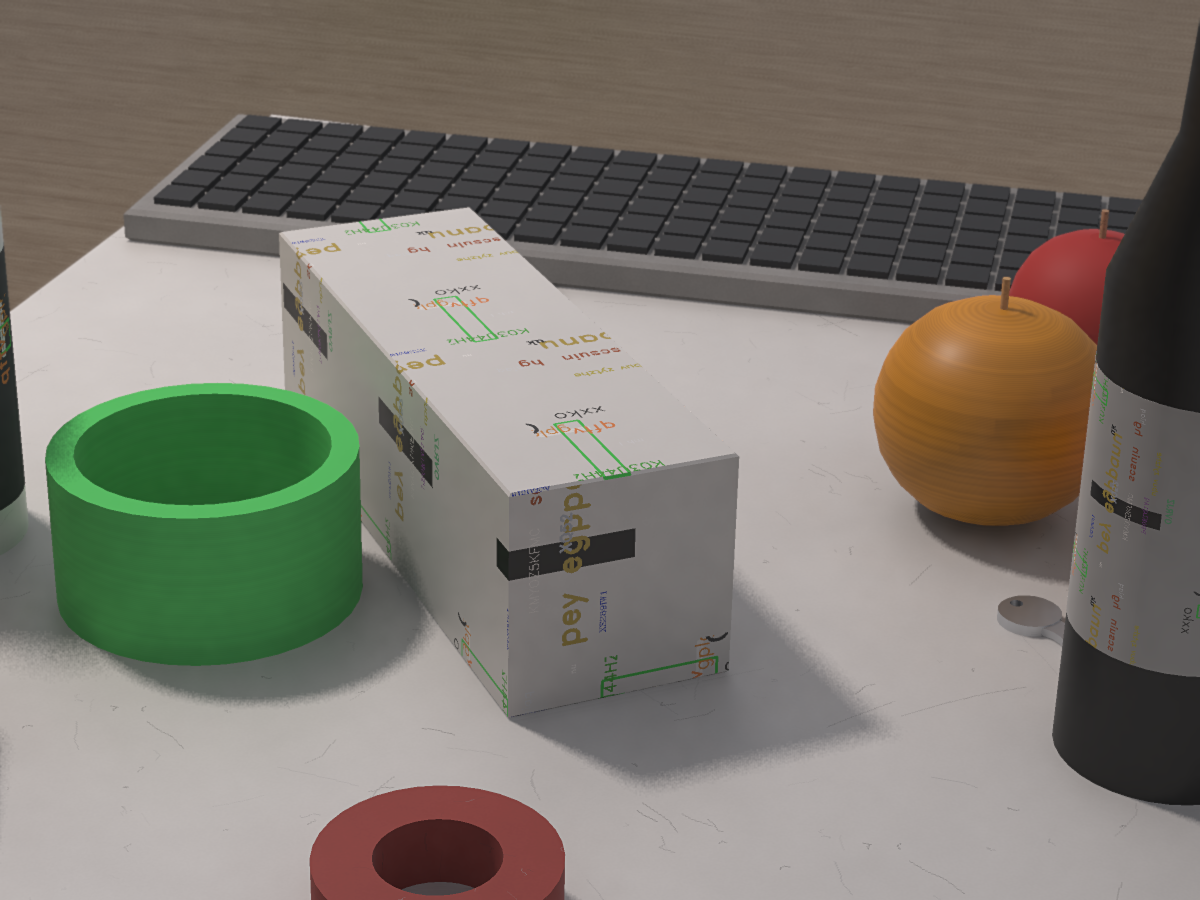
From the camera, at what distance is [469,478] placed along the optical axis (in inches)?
27.63

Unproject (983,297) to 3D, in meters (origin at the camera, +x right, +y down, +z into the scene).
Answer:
(0.123, -0.049, 0.808)

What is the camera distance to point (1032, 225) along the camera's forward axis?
1.017 meters

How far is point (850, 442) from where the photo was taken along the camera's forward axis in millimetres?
870

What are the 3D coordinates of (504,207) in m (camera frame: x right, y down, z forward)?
(-0.039, -0.099, 1.024)

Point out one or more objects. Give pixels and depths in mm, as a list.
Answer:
- keyboard (627, 215): 1018 mm

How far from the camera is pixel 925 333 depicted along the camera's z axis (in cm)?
79.5

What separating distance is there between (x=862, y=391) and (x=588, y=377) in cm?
19.3

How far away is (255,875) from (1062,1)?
10.527ft

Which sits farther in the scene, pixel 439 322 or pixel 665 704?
pixel 439 322

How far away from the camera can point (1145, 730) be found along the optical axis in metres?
0.665

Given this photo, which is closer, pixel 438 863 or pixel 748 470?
pixel 438 863

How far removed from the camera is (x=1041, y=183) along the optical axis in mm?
2952

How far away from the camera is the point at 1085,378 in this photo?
78.3 cm

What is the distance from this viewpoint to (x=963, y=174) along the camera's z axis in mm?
2975

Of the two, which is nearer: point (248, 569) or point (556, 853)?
point (556, 853)

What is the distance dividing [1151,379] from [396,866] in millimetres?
224

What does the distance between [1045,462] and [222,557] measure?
255 millimetres
